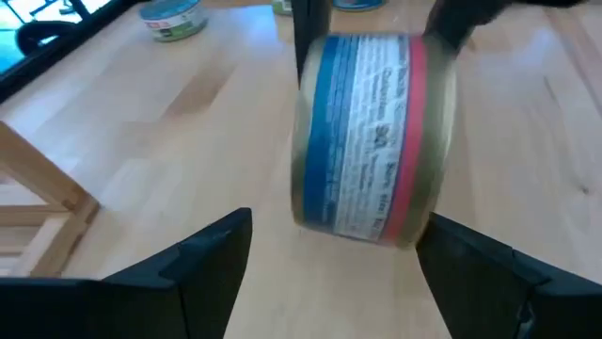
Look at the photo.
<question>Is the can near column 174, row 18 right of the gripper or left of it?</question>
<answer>Left.</answer>
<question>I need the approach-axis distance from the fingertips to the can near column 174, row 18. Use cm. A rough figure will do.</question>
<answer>36 cm.</answer>
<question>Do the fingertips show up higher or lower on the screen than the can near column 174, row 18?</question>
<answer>Lower.</answer>
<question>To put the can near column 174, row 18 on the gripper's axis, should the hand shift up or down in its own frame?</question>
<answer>Up.</answer>
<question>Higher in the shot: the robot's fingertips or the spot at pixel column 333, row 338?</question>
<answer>The robot's fingertips.</answer>
